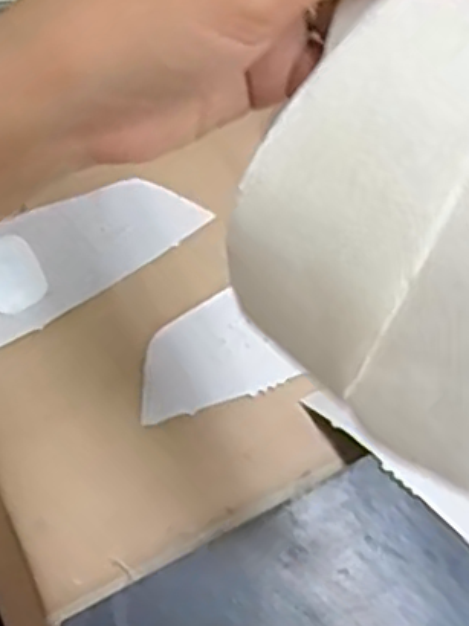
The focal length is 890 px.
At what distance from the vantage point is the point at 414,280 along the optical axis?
0.774 ft

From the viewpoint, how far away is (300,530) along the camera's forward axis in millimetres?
378

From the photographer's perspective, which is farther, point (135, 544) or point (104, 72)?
point (135, 544)

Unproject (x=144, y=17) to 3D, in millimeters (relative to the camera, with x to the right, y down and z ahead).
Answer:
(-21, -69, 204)

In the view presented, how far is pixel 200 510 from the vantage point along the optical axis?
399 millimetres

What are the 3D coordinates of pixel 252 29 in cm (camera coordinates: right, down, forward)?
(0.4, -6.7, 20.8)

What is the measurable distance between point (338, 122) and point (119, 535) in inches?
9.08

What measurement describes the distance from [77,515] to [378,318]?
0.20 metres

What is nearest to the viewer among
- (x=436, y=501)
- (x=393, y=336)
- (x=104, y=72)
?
(x=104, y=72)

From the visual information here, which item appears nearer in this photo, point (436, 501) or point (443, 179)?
point (443, 179)

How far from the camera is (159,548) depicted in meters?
0.39

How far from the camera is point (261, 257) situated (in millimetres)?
251

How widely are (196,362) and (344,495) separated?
0.297 feet

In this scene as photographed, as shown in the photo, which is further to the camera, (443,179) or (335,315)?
(335,315)

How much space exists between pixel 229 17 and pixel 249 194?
52 millimetres

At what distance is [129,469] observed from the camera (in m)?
0.40

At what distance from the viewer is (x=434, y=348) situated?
24.7 centimetres

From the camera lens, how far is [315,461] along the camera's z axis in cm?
41.0

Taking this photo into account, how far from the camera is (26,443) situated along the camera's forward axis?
1.291 ft

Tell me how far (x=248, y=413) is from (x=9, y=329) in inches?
4.66

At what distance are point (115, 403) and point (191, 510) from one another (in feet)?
0.19

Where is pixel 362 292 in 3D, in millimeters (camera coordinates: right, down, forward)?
(34, -6, 242)

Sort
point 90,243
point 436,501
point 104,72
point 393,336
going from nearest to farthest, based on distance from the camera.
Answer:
point 104,72, point 393,336, point 436,501, point 90,243
